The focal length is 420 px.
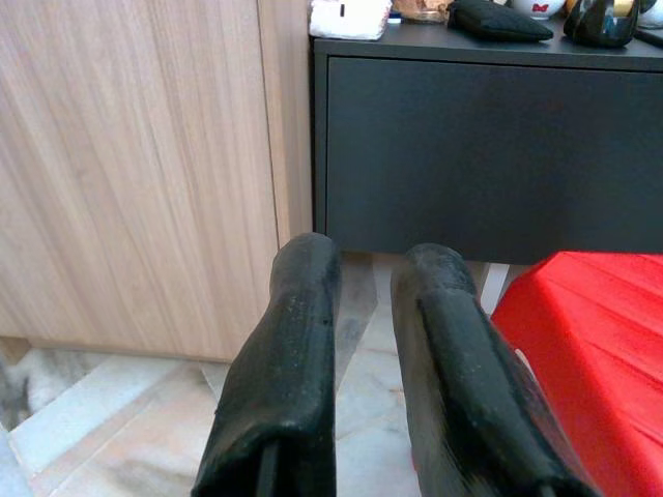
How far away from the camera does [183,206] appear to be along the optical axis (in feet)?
1.689

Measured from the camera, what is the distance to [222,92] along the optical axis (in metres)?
0.424

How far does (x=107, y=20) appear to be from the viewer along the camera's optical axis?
395 mm

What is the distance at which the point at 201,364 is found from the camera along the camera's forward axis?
0.786m

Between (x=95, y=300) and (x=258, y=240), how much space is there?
11.98 inches

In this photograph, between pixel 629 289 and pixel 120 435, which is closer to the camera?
pixel 629 289

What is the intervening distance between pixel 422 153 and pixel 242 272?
307mm

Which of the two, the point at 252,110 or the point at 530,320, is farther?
the point at 252,110

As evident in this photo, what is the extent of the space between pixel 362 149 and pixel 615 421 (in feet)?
1.511

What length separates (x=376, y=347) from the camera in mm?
835

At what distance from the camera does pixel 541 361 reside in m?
0.332

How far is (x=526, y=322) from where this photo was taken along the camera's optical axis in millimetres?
365

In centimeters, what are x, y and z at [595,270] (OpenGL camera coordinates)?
(23.1, -2.5, -36.6)

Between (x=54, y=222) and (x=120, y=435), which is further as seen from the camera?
(x=120, y=435)

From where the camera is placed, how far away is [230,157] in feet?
1.534

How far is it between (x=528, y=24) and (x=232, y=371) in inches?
25.99

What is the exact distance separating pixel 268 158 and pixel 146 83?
5.60 inches

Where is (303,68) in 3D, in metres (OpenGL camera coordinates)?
(-0.036, 0.216, -0.523)

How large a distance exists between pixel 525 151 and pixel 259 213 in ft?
1.260

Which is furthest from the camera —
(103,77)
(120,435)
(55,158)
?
(120,435)

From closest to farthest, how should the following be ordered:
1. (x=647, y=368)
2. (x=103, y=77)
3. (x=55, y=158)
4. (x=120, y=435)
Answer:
1. (x=647, y=368)
2. (x=103, y=77)
3. (x=55, y=158)
4. (x=120, y=435)

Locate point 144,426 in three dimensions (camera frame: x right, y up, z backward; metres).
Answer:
(-0.309, -0.303, -0.688)

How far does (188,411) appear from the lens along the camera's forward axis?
27.93 inches
